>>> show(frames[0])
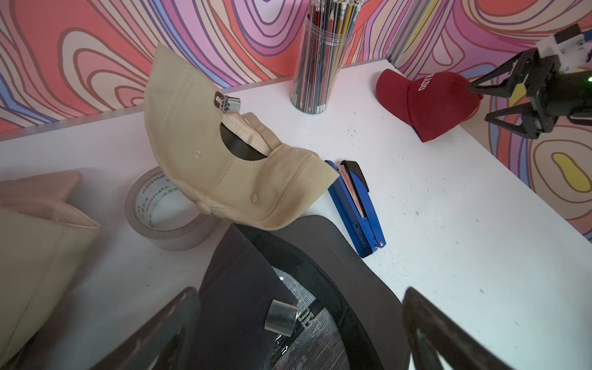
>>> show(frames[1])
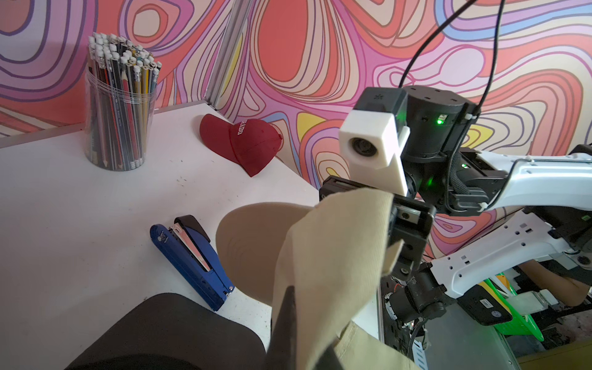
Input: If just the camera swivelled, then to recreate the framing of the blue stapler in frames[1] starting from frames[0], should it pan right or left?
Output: right
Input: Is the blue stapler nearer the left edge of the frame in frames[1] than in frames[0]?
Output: yes
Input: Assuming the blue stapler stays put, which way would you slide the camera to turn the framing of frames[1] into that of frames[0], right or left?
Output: left
